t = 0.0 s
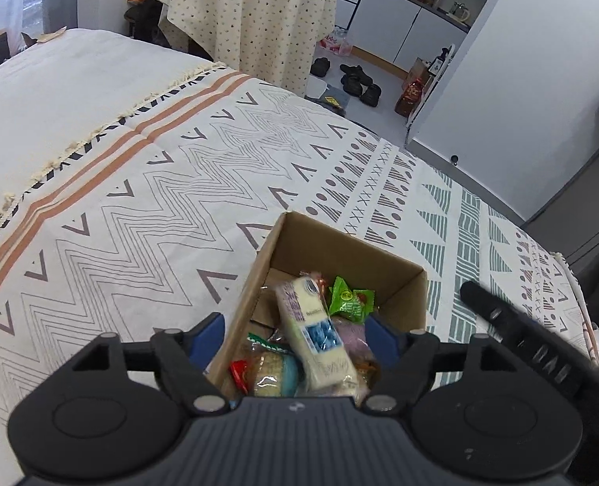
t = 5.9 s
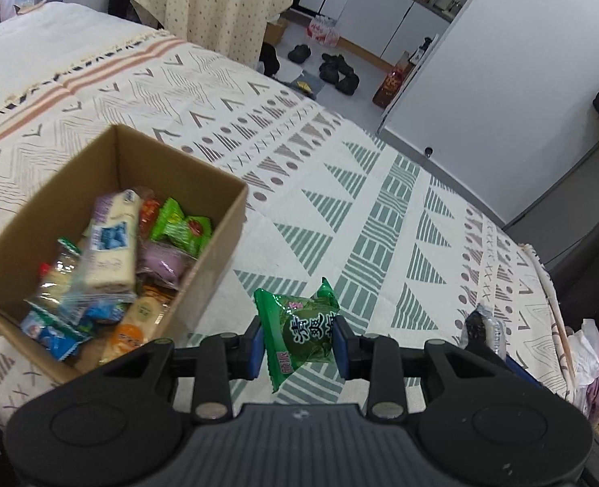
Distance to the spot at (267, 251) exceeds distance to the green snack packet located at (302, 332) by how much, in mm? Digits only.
196
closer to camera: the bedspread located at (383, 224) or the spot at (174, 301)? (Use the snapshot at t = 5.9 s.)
spot at (174, 301)
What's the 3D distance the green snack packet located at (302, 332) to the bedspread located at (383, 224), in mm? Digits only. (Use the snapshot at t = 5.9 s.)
329
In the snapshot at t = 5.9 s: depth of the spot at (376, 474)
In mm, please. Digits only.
40
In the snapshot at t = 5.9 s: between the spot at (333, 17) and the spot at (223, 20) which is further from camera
spot at (333, 17)
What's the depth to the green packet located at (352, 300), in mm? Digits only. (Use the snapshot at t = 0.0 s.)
303
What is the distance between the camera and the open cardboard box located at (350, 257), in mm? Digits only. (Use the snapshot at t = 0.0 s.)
283
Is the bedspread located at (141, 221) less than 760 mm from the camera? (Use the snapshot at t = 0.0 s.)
Yes
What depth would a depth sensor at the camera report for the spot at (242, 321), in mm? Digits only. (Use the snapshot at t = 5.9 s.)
275
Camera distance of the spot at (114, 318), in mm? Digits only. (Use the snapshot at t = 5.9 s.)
199
